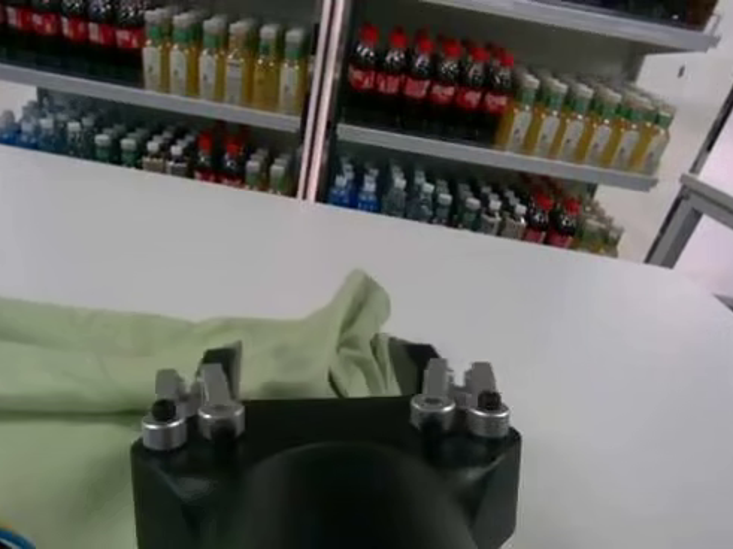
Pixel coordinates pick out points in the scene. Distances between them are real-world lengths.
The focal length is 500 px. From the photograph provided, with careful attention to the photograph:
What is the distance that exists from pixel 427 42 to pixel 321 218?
935mm

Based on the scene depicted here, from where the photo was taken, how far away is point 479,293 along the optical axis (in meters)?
0.456

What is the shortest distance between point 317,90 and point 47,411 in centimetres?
106.5

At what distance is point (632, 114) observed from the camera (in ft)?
4.367

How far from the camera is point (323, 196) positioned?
1346mm

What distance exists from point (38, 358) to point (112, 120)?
144.1 cm

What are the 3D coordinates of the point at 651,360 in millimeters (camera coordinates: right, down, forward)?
(227, 69, 411)

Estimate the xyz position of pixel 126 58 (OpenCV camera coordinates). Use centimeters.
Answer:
(-63.6, -57.0, 126.0)

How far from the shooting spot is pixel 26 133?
4.337ft

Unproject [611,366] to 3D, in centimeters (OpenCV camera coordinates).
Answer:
(18.7, 7.1, 39.3)

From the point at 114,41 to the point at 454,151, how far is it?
0.934 m

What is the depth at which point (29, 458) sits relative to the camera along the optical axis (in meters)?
0.217

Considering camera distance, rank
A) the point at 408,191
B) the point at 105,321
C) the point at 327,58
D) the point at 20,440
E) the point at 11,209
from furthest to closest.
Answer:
the point at 408,191
the point at 327,58
the point at 11,209
the point at 105,321
the point at 20,440

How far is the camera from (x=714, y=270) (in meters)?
2.206

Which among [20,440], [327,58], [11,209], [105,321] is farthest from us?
[327,58]

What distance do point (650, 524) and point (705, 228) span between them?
2.256m

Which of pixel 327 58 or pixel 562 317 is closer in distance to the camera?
pixel 562 317

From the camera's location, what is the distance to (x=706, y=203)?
1159mm

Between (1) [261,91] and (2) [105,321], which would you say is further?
(1) [261,91]

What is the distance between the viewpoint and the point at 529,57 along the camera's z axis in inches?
61.46

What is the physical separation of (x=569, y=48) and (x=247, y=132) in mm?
1016

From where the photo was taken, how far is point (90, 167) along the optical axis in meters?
0.540

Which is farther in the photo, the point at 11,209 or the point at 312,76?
the point at 312,76
